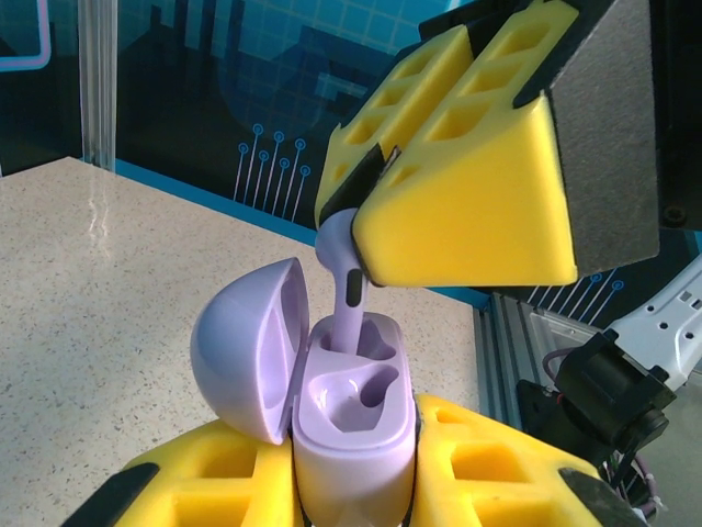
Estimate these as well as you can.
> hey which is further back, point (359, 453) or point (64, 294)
point (64, 294)
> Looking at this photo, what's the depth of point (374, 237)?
around 3.1 inches
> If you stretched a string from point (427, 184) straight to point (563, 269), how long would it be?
around 1.2 inches
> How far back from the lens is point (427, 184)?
around 2.8 inches
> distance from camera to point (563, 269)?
around 3.0 inches
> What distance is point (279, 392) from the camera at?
around 2.7 inches
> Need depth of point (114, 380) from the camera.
around 15.0 inches
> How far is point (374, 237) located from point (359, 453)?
around 1.4 inches
